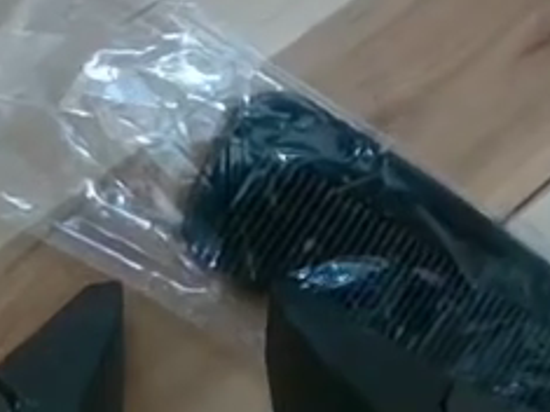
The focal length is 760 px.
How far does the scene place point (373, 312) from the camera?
0.11 meters

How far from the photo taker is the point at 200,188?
101mm

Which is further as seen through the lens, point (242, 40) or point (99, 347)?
point (242, 40)

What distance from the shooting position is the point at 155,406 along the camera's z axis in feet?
0.33

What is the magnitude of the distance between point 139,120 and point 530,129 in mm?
60

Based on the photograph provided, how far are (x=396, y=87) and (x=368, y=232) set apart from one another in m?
0.02

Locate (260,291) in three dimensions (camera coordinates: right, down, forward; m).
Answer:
(-0.002, 0.012, 0.105)

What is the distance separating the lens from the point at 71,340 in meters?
0.08

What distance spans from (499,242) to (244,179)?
0.04m

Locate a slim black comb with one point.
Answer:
(399,268)

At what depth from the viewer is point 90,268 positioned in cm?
9.7

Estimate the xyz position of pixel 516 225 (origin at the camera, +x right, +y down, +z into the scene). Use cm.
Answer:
(3.5, 0.3, 12.1)

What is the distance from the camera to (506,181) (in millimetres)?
121

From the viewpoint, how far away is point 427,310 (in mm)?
113

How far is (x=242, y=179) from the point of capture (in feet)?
0.34

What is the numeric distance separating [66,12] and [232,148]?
2.8 cm
